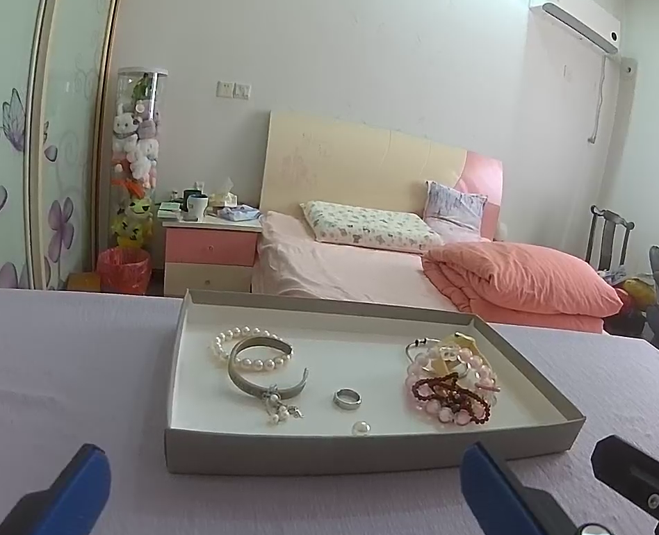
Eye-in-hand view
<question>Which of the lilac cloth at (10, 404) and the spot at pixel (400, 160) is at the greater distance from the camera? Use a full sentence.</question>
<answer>Depth comparison of the lilac cloth at (10, 404) and the spot at pixel (400, 160): the farther is the spot at pixel (400, 160).</answer>
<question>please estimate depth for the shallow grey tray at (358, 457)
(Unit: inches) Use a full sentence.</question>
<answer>The shallow grey tray at (358, 457) has a depth from the camera of 9.5 in.</answer>
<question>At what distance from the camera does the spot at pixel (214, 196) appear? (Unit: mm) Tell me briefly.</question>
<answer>The spot at pixel (214, 196) sits 2105 mm from the camera.</answer>
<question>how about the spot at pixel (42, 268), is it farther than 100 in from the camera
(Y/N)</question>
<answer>N</answer>
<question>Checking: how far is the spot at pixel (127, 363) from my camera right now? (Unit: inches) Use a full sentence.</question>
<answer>The camera is separated from the spot at pixel (127, 363) by 12.4 in.</answer>
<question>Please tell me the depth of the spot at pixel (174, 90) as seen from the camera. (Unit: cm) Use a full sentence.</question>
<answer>The camera is separated from the spot at pixel (174, 90) by 200.7 cm.</answer>
